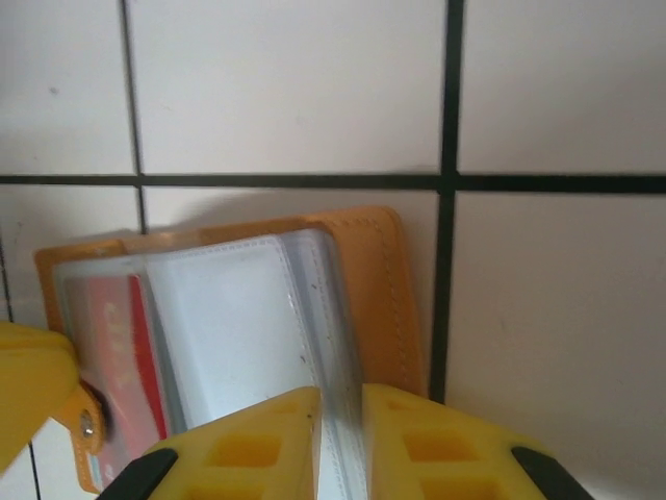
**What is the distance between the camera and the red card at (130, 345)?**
13 centimeters

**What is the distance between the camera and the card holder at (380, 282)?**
9 centimeters

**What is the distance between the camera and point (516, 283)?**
8 centimeters

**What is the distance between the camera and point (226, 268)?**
10 centimeters

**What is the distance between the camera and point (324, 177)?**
10 centimeters

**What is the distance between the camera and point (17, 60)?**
15 centimeters

